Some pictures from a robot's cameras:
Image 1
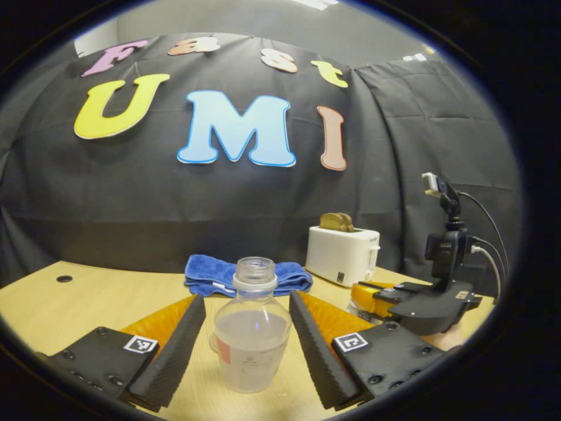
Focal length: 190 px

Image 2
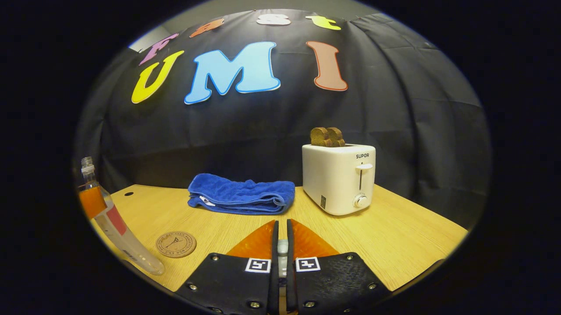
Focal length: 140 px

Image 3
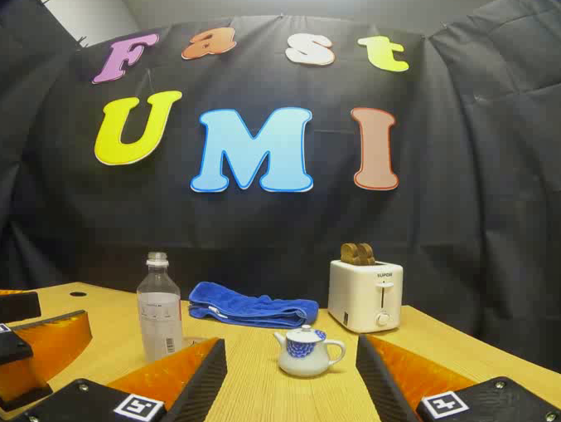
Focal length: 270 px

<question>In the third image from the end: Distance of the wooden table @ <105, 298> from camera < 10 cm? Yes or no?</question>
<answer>No.</answer>
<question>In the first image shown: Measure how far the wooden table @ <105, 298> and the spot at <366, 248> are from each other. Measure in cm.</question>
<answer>Best guess: 71.0 cm.</answer>
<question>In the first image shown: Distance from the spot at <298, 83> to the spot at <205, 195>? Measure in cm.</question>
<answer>About 67.0 cm, straight-line.</answer>
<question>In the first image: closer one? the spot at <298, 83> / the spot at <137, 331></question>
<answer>the spot at <137, 331></answer>
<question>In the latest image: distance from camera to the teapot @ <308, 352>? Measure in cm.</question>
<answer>It's 31.4 cm away.</answer>
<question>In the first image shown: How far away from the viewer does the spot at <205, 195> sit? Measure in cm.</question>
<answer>Depth: 49.3 cm.</answer>
